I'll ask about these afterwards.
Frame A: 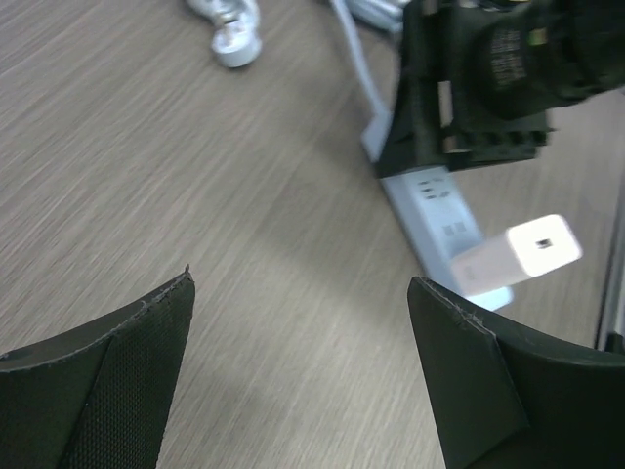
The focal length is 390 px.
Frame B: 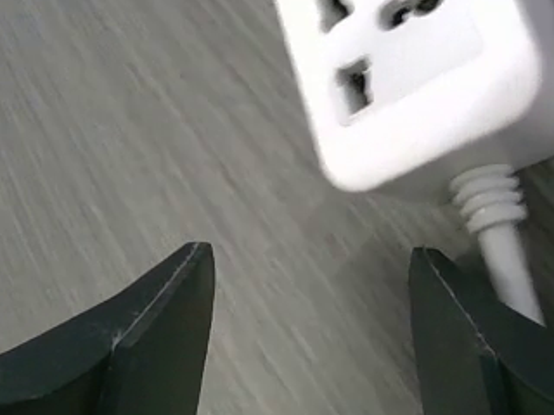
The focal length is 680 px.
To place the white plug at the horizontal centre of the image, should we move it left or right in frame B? Left
